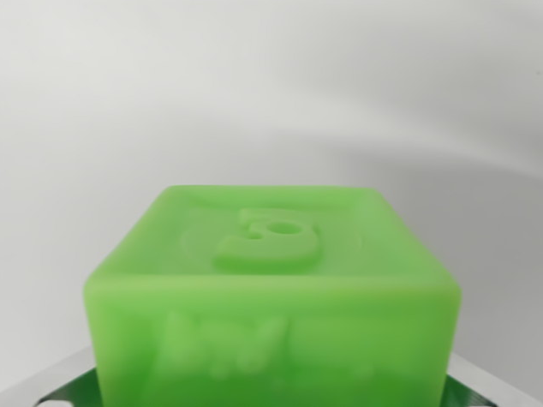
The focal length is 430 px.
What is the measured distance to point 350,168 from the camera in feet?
0.707

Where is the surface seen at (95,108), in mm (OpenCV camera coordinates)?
(-84, -46, 211)

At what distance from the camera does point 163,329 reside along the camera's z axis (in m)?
0.075

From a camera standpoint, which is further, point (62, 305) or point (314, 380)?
point (62, 305)

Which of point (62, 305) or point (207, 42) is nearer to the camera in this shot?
point (207, 42)

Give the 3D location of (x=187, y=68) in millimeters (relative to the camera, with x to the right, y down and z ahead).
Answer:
(-39, -63, 204)

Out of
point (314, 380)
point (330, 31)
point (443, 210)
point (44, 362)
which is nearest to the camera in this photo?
point (314, 380)

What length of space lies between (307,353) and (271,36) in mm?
160

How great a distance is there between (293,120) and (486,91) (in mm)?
91

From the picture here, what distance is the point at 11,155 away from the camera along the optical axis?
21.8 cm

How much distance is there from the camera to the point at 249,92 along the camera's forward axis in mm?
207

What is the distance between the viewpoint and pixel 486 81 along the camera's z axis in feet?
0.664

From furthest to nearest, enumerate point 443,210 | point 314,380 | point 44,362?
point 44,362, point 443,210, point 314,380

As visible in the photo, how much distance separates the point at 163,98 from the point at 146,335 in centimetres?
15.5

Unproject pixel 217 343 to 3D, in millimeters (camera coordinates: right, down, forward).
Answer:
(-9, 24, 76)

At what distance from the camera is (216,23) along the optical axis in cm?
19.9

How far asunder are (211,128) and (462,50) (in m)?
0.122

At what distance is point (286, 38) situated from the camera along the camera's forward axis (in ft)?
0.655

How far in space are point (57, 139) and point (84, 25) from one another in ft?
0.181

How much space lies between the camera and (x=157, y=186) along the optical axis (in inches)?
8.68

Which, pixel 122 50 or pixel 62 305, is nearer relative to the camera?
pixel 122 50

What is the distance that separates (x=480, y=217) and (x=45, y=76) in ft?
0.731

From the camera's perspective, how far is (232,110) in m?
0.209
